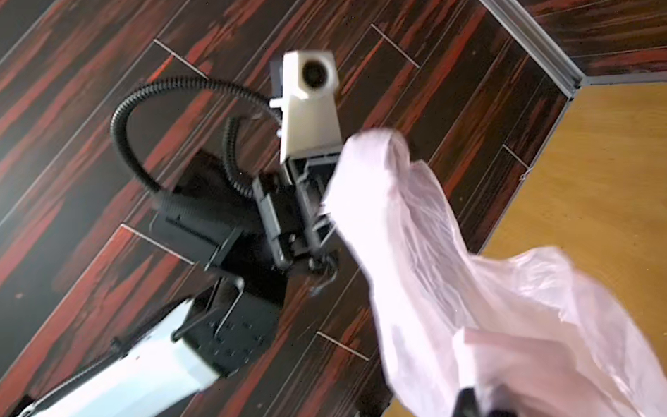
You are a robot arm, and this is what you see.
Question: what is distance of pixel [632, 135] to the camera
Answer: Around 62.2 cm

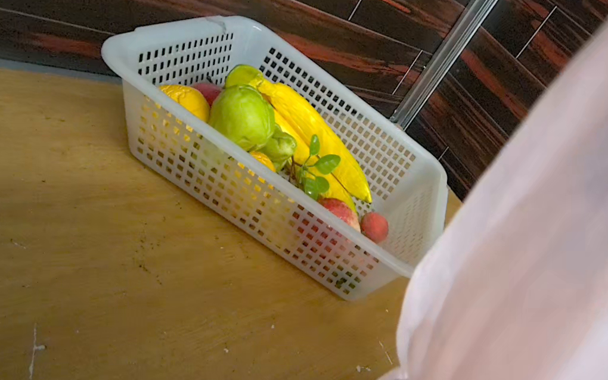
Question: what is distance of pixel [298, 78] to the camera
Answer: Around 58.0 cm

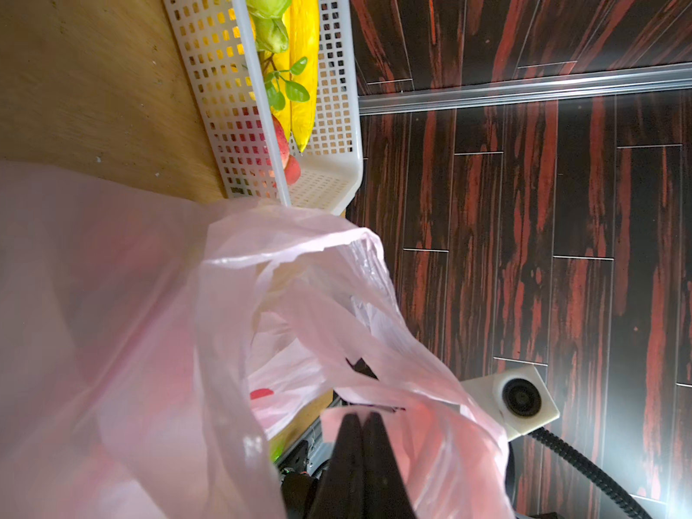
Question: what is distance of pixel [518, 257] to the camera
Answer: Around 64.6 cm

